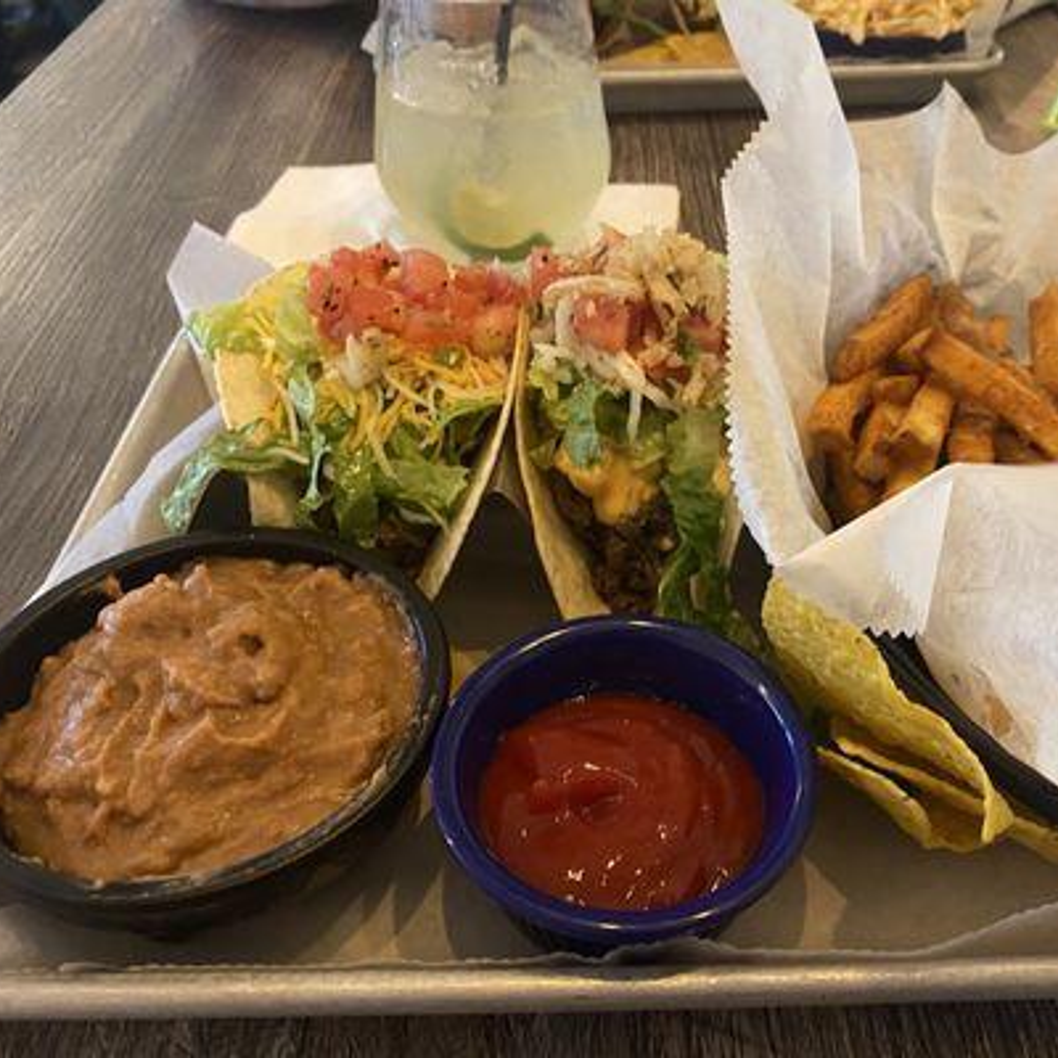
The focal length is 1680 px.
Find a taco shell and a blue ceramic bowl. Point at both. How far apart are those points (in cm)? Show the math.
Taco shell: pixel (281, 493), depth ≈ 38.6 cm
Blue ceramic bowl: pixel (630, 673), depth ≈ 34.9 cm
Difference across the image ≈ 9.0 cm
Depth difference = 38.6 − 34.9 = 3.7 cm
Total distance = √(difference across the image² + depth difference²) = √(9.0² + 3.7²) = 9.7 cm
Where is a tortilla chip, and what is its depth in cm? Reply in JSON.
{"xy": [972, 810], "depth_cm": 32.8}
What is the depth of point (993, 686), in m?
0.318
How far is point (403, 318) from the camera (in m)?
0.392
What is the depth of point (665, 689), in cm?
34.8
